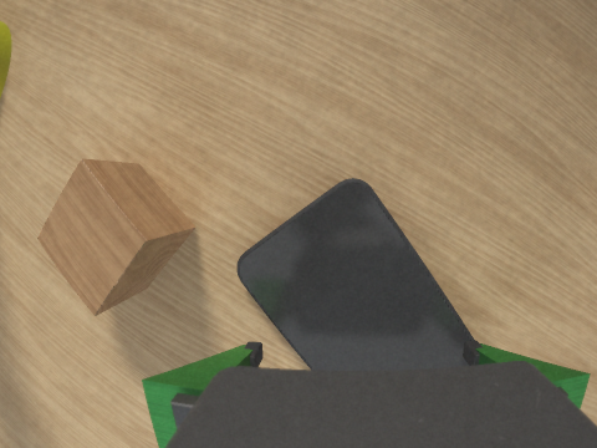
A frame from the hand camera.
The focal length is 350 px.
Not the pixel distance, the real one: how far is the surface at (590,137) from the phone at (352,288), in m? approx. 0.142 m
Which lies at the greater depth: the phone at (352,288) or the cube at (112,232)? the phone
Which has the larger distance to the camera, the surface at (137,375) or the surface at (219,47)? the surface at (137,375)
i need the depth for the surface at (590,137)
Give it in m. approx. 0.130 m
